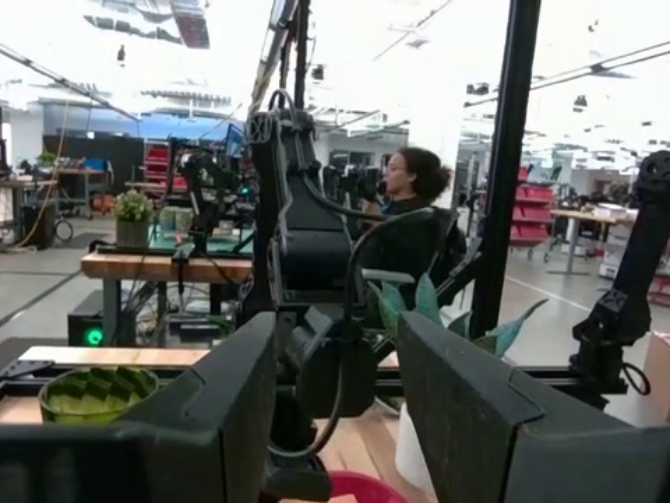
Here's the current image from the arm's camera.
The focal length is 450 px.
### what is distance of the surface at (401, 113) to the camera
About 532.1 cm.

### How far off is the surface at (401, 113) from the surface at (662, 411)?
Close to 382.0 cm.

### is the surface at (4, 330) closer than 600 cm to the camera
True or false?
True

